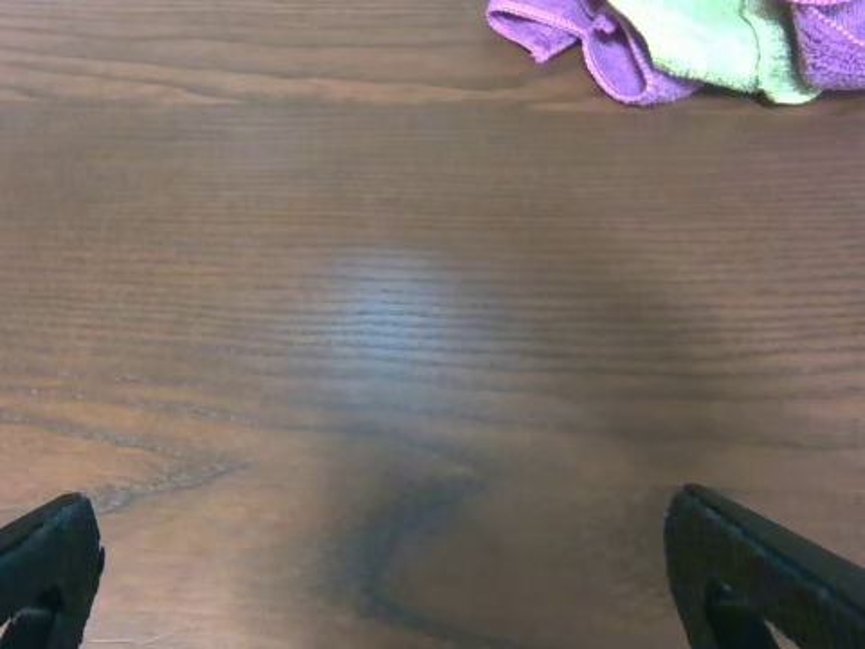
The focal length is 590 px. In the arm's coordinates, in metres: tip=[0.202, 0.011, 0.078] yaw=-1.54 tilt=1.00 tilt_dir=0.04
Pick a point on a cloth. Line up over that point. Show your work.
Cloth: at (545, 26)
Where the gripper would land: (375, 607)
Gap right in the picture ≈ 0.087 m
Gap up in the picture ≈ 0.265 m
Picture right, in the arm's axes = (cos(yaw), sin(yaw)) = (cos(-1.54), sin(-1.54)) = (0.031, -1.000)
Picture up, in the arm's axes = (-sin(yaw), cos(yaw)) = (1.000, 0.031)
Move = gap right × picture right + gap up × picture up = 0.087 × (0.031, -1.000) + 0.265 × (1.000, 0.031) = (0.268, -0.079) m
Target = tip + move = (0.202, 0.011) + (0.268, -0.079) = (0.470, -0.068) m
Distance to move = √(0.268² + (-0.079)²) = 0.279 m
Lined up before moving (within 0.02 m)? 0.279 ≥ 0.02, so no
